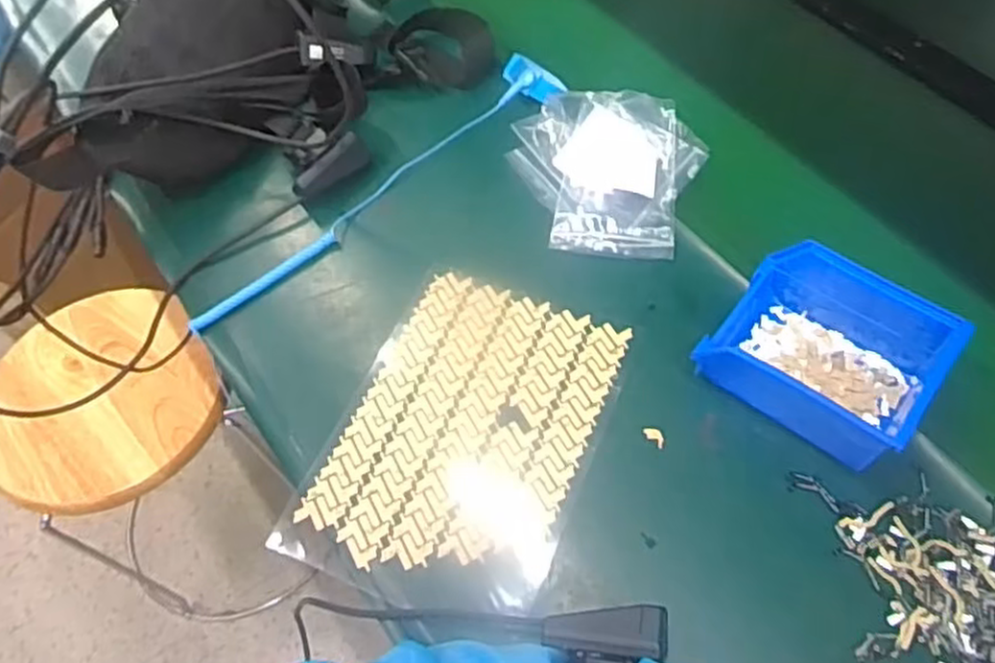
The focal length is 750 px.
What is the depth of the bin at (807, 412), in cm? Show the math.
Endpoints: (739, 299), (925, 414)
Actual span ≈ 15.0 cm
Span in the image = √((925 − 739)² + (414 − 299)²) = 219 px
Distance = focal length × actual span ÷ span in the image = 750 × 15.0 ÷ 219 = 51.4 cm
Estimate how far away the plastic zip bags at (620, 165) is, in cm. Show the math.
Endpoints: (506, 156), (708, 156)
Actual span ≈ 16.9 cm
Span in the image = 708 − 506 = 202 px
Distance = focal length × actual span ÷ span in the image = 750 × 16.9 ÷ 202 = 62.7 cm
